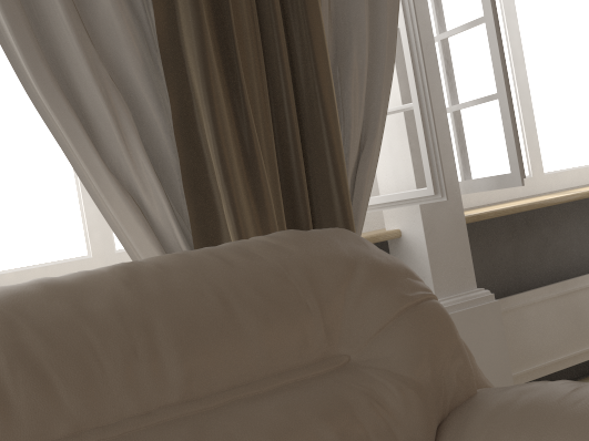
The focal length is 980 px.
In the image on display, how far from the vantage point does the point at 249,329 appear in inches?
64.7

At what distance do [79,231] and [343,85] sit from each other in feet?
3.41

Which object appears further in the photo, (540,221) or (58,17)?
(540,221)

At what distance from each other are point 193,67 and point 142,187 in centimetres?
32

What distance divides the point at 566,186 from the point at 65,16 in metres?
2.84

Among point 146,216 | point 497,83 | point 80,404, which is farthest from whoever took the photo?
point 497,83

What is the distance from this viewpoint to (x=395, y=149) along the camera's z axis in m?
3.40

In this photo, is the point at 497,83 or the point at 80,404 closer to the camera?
the point at 80,404

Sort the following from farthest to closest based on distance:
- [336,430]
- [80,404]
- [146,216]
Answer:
[146,216]
[336,430]
[80,404]

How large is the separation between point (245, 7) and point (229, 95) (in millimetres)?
265

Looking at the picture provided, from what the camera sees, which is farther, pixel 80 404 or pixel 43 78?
pixel 43 78

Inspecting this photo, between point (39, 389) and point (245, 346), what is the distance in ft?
1.15

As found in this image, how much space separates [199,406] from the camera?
60.7 inches

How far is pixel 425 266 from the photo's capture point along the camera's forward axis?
3369mm

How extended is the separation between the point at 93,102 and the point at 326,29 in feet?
2.38

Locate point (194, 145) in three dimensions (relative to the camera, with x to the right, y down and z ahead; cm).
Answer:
(-24, -18, 240)

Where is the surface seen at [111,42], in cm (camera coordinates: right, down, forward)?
(-44, -43, 239)

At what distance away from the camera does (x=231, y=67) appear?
96.3 inches

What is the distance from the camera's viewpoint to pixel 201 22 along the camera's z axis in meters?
2.35

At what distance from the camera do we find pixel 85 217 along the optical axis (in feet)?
10.4

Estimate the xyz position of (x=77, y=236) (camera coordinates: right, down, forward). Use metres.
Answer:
(-0.71, 0.05, 3.23)

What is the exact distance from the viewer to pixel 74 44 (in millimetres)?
2291

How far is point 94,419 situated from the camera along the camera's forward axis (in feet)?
4.80
